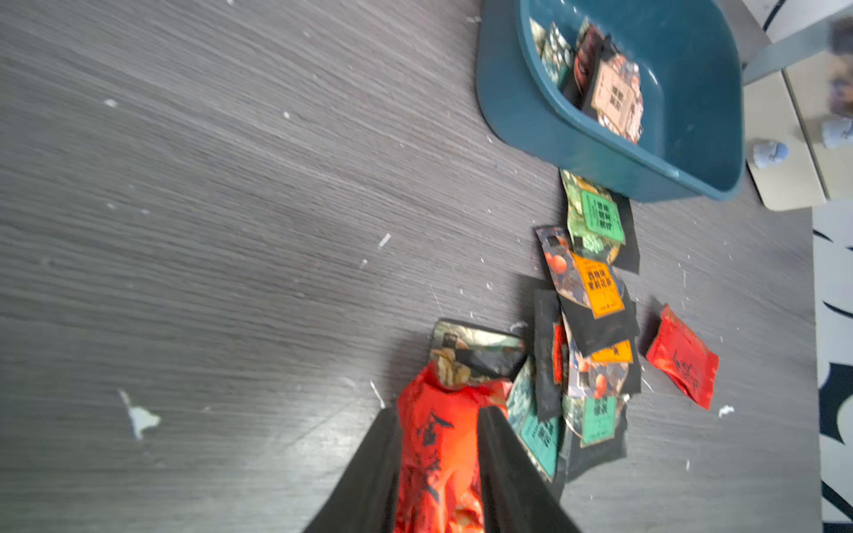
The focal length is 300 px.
> What lateral offset do the fingertips have to make up to be aligned with the red tea bag at (429,453)? Use a full sentence.
The arm's lateral step to align the jaws with the red tea bag at (429,453) is 1 millimeter to the left.
